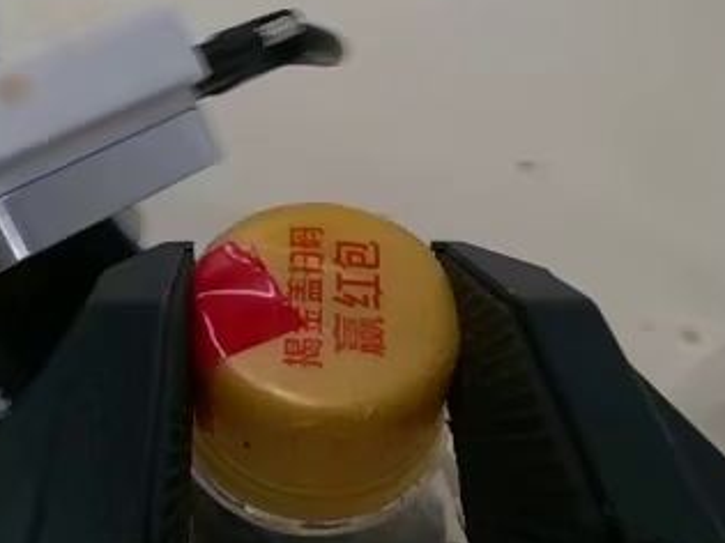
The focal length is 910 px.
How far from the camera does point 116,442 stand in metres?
0.064

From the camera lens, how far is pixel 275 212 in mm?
96

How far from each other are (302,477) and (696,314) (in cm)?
27.7

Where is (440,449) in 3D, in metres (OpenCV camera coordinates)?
(0.008, 0.018, 0.096)

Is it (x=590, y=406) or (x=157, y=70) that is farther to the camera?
(x=157, y=70)

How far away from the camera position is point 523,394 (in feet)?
0.254

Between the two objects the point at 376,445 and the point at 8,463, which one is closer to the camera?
the point at 8,463

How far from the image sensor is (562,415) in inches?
2.85

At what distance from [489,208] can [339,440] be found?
0.278m

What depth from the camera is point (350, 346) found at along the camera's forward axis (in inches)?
3.36

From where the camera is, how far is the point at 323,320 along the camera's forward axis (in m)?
0.087

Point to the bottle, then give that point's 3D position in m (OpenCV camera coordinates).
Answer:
[325, 389], at (-0.003, 0.010, 0.082)

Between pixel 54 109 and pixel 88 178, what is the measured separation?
0.012 meters

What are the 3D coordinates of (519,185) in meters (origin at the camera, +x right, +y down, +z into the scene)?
(0.060, -0.034, 0.365)

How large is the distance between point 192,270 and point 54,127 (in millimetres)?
47

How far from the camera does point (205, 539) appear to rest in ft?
0.315

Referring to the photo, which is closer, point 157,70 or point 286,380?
point 286,380

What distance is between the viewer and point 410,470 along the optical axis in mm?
91
